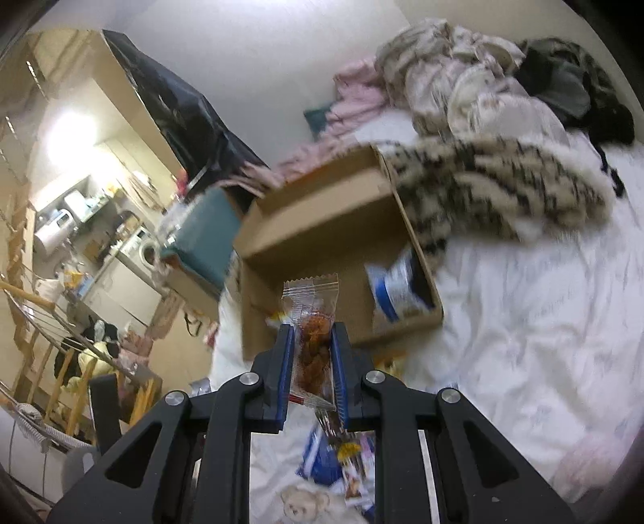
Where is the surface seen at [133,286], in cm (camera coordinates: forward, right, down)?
(224.7, -200.2, 20.6)

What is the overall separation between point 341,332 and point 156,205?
11.411 ft

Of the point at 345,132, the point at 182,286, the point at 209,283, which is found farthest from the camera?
the point at 345,132

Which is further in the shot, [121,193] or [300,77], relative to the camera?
[121,193]

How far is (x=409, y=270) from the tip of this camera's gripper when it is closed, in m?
0.226

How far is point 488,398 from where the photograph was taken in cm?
19.9

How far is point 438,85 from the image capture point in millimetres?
559

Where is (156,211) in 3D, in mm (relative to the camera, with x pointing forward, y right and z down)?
(2757, -2057, -741)

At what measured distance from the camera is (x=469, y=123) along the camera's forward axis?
39.7 cm

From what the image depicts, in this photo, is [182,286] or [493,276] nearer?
[493,276]

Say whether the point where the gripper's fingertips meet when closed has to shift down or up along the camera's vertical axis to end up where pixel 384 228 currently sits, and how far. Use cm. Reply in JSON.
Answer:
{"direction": "up", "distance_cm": 10.2}

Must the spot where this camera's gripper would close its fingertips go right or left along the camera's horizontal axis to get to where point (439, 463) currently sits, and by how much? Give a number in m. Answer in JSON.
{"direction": "right", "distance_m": 0.035}

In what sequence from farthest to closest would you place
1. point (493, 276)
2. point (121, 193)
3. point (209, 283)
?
1. point (121, 193)
2. point (209, 283)
3. point (493, 276)

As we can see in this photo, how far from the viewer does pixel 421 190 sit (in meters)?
0.382

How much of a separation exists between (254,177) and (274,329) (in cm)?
76.3

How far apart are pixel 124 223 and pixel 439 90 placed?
10.779 feet

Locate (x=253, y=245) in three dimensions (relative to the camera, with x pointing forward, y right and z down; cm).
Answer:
(44.3, -10.7, -4.1)

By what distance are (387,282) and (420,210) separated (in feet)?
0.501

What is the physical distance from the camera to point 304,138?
154.9 cm

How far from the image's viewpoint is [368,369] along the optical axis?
84mm

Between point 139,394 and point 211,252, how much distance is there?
1303mm

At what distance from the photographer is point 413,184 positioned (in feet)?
1.251

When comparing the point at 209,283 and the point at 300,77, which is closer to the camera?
the point at 209,283

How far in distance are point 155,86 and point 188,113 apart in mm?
300

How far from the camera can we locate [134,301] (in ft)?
7.237

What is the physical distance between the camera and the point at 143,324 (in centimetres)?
219.5

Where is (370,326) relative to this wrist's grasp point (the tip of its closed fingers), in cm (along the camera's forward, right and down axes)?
(23.9, 9.0, 5.3)
